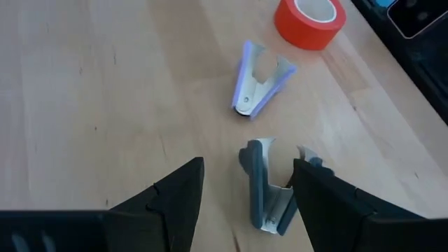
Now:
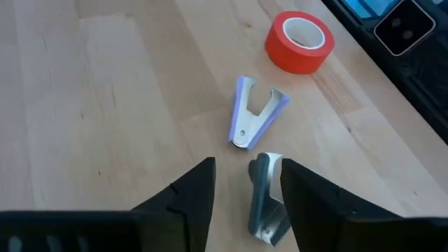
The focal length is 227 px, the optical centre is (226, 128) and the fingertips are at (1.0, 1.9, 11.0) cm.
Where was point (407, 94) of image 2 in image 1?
[415, 79]
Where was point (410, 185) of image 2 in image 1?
[412, 166]
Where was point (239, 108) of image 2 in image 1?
[243, 75]
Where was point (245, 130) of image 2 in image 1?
[249, 97]
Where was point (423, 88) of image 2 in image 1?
[431, 74]
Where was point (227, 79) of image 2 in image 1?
[234, 48]
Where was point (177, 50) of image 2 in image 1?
[183, 15]
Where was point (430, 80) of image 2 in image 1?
[440, 66]
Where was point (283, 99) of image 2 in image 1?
[289, 69]
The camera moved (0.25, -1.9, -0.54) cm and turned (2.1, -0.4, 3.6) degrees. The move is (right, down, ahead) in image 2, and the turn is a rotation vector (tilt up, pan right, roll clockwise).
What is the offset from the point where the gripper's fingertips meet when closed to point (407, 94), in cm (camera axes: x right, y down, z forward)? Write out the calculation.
Same point in image 1: (415, 79)
Lens distortion: small
Without the rotation = (415, 79) rotated by (-2.1, 0.4, -3.6) degrees = (413, 76)
Disparity in y = 76 − 94 = -18 px
Pixels from centre = 76 − 128 = -52 px
Depth = (focal length × move down − pixels from centre × move ahead) / disparity = (227 × (-1.9) − (-52) × (-0.54)) / (-18) = (-431.3 − 28.08) / (-18) = -459.38 / (-18) = 25.5 cm
Right of the camera ≈ 20.6 cm
Down from the camera ≈ -3.8 cm
Offset = (right, down, depth) − fingertips = (20.6, -3.8, 25.5) − (1.0, 1.9, 11.0) = (19.6, -5.7, 14.5) cm
Between the fingers? no
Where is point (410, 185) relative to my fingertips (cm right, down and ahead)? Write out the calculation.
Same point in image 1: (412, 166)
Lens distortion: small
Without the rotation = (412, 166) rotated by (-2.1, 0.4, -3.6) degrees = (418, 163)
Disparity in y = 163 − 185 = -22 px
Pixels from centre = 163 − 128 = 35 px
Depth = (focal length × move down − pixels from centre × move ahead) / disparity = (227 × (-1.9) − 35 × (-0.54)) / (-22) = (-431.3 − (-18.9)) / (-22) = -412.4 / (-22) = 18.7 cm
Right of the camera ≈ 15.4 cm
Down from the camera ≈ 4.7 cm
Offset = (right, down, depth) − fingertips = (15.4, 4.7, 18.7) − (1.0, 1.9, 11.0) = (14.4, 2.8, 7.7) cm
Between the fingers? no
